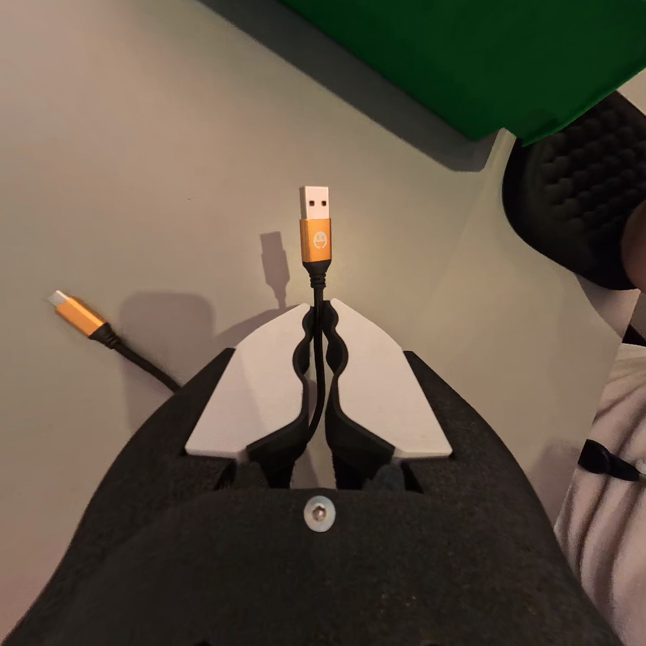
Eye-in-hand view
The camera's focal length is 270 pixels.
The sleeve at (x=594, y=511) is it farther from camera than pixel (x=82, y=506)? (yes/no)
yes

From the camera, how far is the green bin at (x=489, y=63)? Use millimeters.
139 millimeters

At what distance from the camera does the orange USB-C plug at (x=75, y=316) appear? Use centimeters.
14.2 centimeters

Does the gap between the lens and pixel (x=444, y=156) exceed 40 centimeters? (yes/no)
no

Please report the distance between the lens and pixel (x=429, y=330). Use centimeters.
20.7 centimeters

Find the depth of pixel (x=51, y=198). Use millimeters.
141 millimeters

